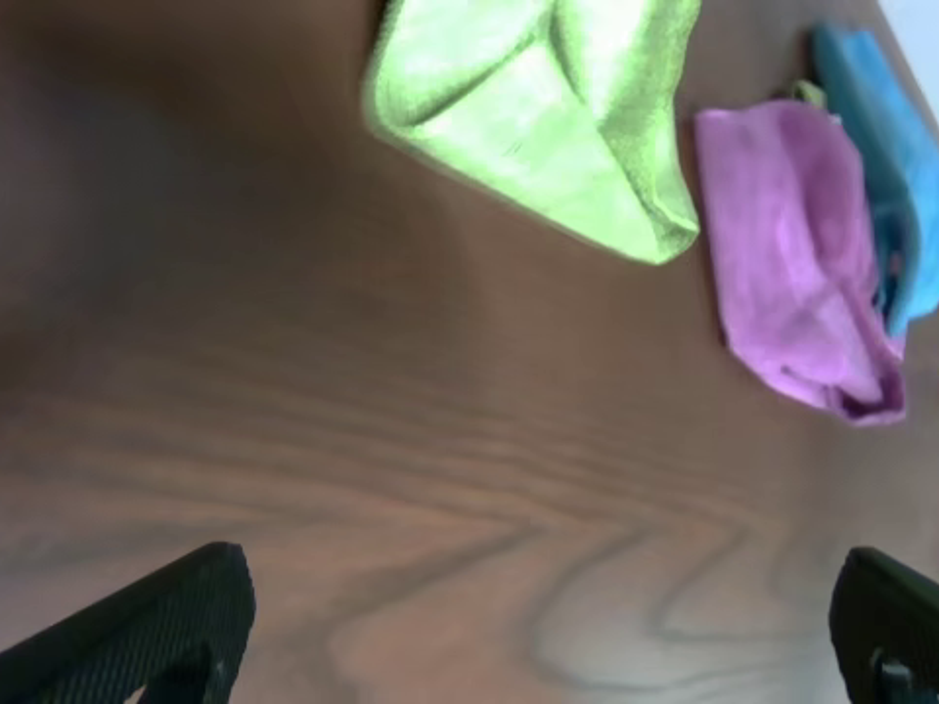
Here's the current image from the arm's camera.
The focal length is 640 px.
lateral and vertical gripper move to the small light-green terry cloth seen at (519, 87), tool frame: Left 0.2 in, then up 2.3 in
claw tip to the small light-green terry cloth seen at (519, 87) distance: 7.6 in
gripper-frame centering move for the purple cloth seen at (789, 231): Right 6.7 in, then down 1.7 in
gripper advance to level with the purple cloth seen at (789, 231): 13.7 in
